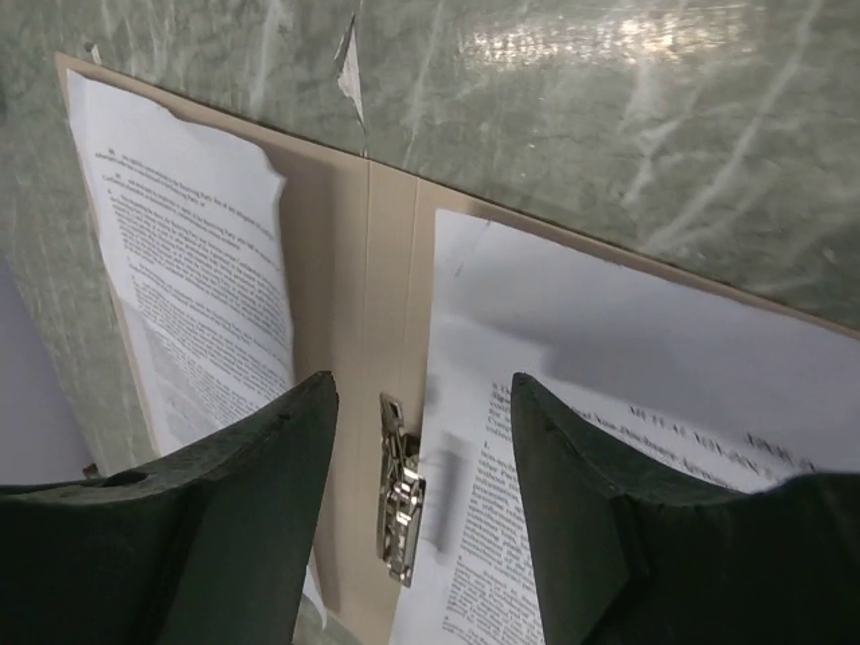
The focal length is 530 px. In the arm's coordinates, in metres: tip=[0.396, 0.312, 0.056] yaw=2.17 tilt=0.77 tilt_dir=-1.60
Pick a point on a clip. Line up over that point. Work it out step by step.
Clip: at (401, 504)
Spot straight below the gripper: (488, 341)
Gap right in the picture ~ -0.042 m
Gap up in the picture ~ -0.096 m
Picture right, in the arm's axes = (cos(yaw), sin(yaw)) = (cos(2.17), sin(2.17)) = (-0.564, 0.826)
Picture up, in the arm's axes = (-sin(yaw), cos(yaw)) = (-0.826, -0.564)
Move = gap right * picture right + gap up * picture up = -0.042 * (-0.564, 0.826) + (-0.096) * (-0.826, -0.564) = (0.103, 0.019) m
New position = tip + move = (0.396, 0.312) + (0.103, 0.019) = (0.499, 0.331) m
Distance to move = sqrt(0.103**2 + 0.019**2) = 0.105 m
Lined up before the move (within 0.02 m)? 0.105 >= 0.02, so no
